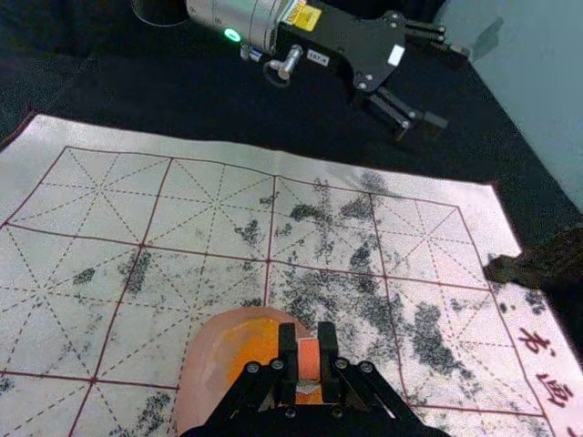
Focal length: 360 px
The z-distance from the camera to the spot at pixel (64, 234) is 26.9 cm.
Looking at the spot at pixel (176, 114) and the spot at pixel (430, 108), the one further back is the spot at pixel (430, 108).
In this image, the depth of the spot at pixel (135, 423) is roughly 20.0 cm.
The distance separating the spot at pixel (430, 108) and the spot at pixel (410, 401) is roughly 40.4 cm.
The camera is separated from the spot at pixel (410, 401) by 23.5 cm.
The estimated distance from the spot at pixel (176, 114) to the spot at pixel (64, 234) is 18.0 cm.
